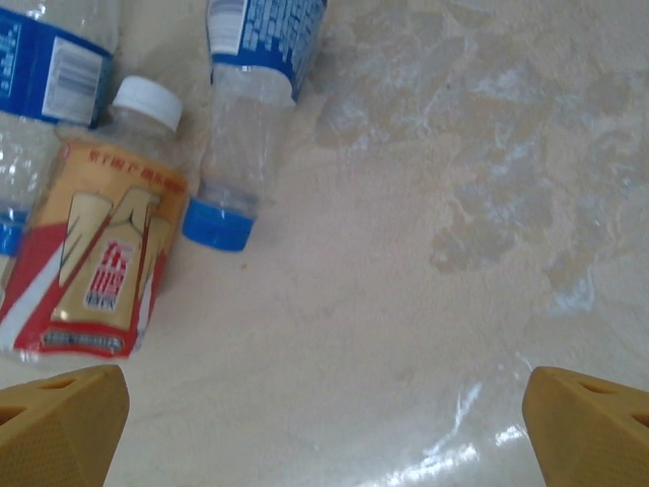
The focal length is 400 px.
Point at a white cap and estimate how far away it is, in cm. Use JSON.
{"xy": [140, 95], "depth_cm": 18.4}
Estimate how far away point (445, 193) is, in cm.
18.9
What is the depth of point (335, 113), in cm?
19.7
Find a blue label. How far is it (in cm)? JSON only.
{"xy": [55, 73], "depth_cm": 17.5}
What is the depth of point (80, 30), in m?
0.179
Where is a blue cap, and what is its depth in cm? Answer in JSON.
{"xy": [215, 227], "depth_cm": 17.0}
